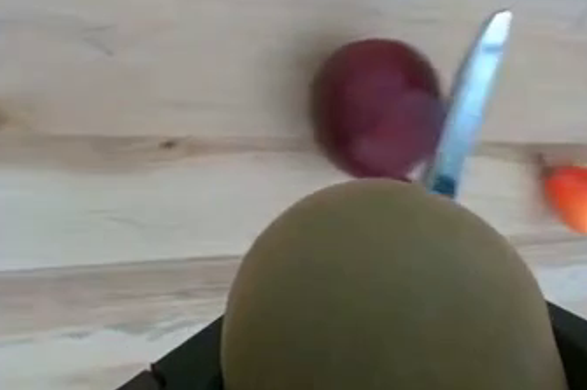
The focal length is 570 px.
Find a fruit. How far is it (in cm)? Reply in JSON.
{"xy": [374, 95], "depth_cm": 17.3}
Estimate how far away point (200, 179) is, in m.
0.201
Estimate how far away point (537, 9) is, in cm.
22.9
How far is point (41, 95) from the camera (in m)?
0.169
